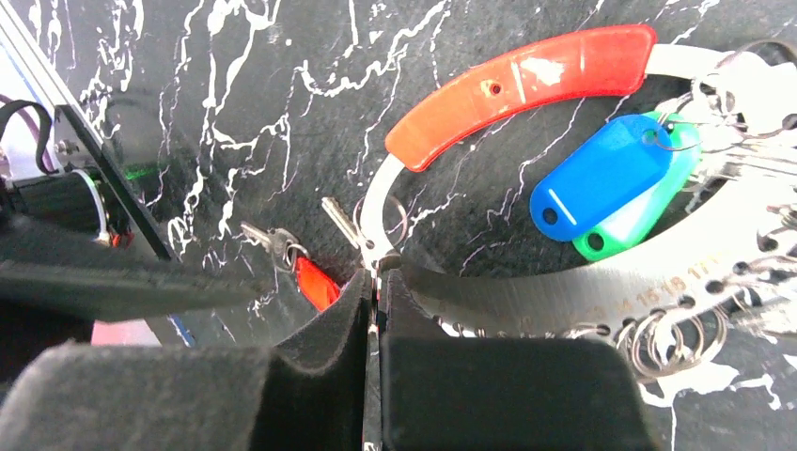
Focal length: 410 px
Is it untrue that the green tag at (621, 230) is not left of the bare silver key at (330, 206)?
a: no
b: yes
a
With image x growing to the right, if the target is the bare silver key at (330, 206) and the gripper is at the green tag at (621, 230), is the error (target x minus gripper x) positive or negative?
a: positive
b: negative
b
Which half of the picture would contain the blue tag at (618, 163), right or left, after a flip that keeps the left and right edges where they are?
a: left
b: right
b
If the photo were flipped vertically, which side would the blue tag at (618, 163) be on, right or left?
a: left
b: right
b
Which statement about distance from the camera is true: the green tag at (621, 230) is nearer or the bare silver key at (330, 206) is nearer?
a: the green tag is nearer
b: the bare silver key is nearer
a
